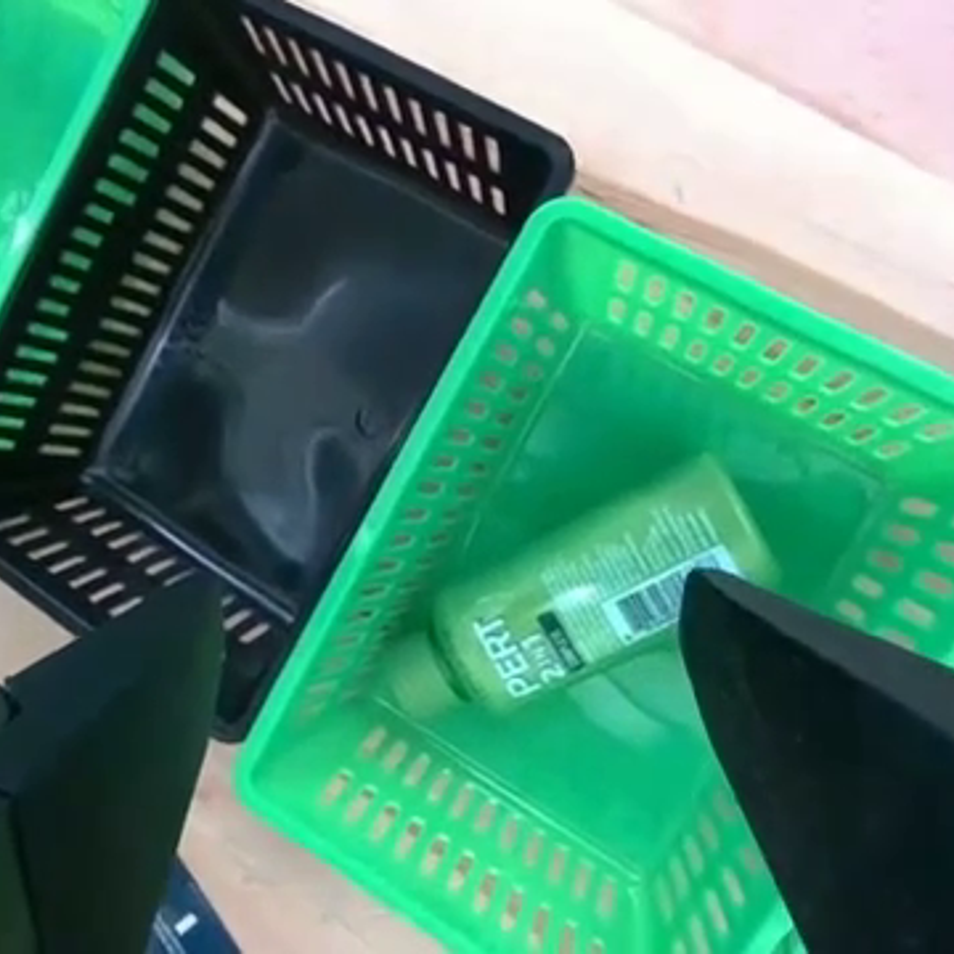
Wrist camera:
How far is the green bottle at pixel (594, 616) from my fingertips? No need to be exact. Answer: 4 inches
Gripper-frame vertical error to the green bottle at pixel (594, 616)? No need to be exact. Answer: down 2 inches
